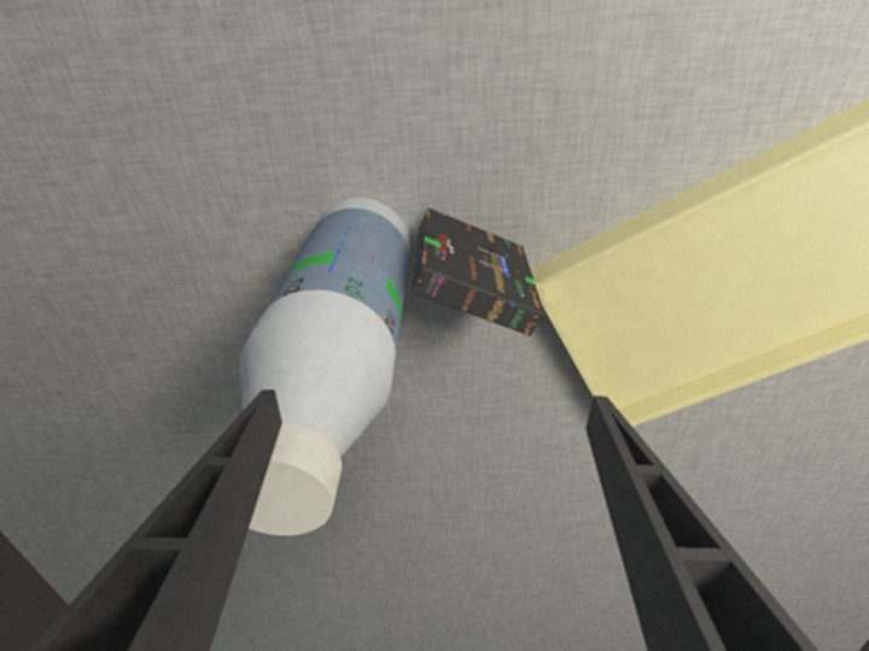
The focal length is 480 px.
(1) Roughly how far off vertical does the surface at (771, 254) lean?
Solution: ~90°.
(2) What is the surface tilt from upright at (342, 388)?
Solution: ~22°.
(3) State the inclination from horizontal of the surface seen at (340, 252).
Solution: ~90°.
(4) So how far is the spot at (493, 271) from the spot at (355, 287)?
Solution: ~0.068m.
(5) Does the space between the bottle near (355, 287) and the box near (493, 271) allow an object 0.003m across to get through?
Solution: Yes.
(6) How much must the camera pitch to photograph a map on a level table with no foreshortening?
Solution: ~33°.
